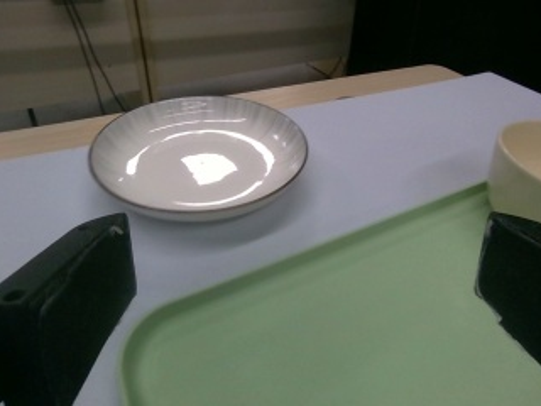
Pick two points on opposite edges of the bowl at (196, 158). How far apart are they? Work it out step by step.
Real span ≈ 17.4 cm
Opposite edges: (88, 159), (305, 159)
Span in pixels = 305 − 88 = 217 px
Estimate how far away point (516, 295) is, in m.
0.075
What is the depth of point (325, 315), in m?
0.223
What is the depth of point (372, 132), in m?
0.401
